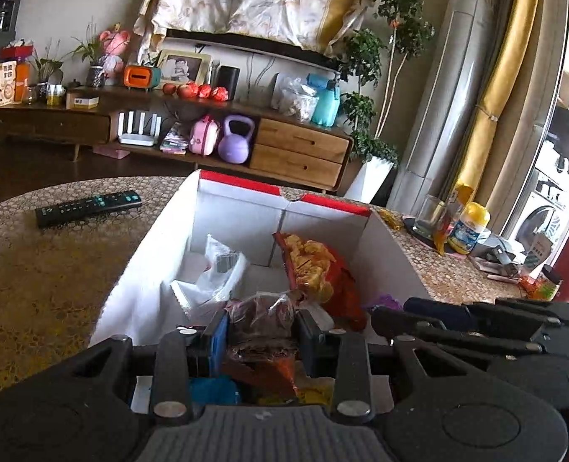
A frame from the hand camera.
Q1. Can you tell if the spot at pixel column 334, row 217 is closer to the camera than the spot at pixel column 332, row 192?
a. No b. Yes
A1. b.

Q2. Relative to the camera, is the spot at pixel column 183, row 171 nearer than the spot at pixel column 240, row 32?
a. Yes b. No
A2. b.

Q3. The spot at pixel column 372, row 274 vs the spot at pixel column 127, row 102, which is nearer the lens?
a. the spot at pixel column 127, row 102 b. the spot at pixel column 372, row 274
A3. b.

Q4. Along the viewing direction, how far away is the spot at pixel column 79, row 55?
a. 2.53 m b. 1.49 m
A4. b.

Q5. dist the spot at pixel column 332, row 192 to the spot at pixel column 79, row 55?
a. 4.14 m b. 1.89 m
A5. b.

